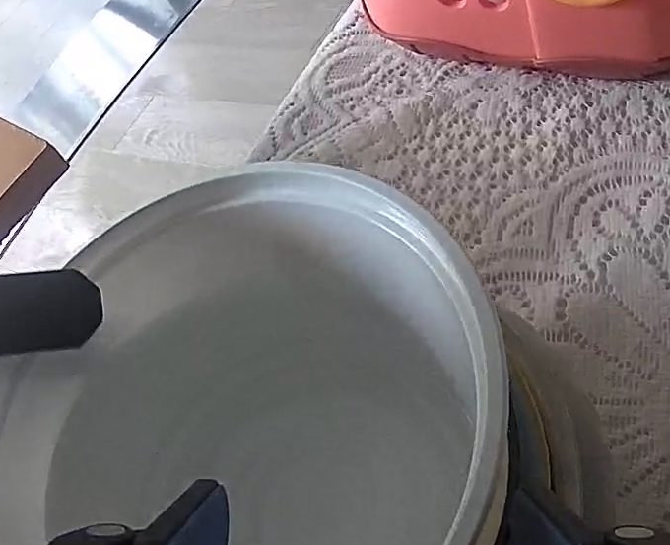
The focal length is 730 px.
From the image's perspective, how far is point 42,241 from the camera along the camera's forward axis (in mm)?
1158

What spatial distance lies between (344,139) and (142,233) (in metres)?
0.228

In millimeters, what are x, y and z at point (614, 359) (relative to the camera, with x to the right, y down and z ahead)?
(108, 33, 269)

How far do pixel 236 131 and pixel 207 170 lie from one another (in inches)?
3.18

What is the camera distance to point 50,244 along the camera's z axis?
3.758 feet

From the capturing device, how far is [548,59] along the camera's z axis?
13.65 inches

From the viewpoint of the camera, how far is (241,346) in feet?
0.593

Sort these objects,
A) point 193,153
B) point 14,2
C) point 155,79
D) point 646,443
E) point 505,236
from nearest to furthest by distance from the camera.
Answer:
point 646,443
point 505,236
point 193,153
point 155,79
point 14,2

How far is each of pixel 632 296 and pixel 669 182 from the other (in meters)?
0.063

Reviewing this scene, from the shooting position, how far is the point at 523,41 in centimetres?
34.7

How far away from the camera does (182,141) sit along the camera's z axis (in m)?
1.158

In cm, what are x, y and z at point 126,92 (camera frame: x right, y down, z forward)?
(-39.1, -34.2, 132.0)

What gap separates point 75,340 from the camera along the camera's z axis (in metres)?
0.166

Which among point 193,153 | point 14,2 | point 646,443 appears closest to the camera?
point 646,443

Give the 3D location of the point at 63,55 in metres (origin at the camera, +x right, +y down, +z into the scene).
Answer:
(-0.606, -0.490, 1.521)

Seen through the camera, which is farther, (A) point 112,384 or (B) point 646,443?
(B) point 646,443

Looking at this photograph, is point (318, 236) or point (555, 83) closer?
point (318, 236)

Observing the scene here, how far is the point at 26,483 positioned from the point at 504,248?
0.222 meters

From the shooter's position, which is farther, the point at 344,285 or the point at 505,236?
the point at 505,236

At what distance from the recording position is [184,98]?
48.48 inches

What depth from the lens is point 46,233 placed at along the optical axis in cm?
116.8

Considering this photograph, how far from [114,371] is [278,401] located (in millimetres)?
42

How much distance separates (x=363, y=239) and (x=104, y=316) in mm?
68
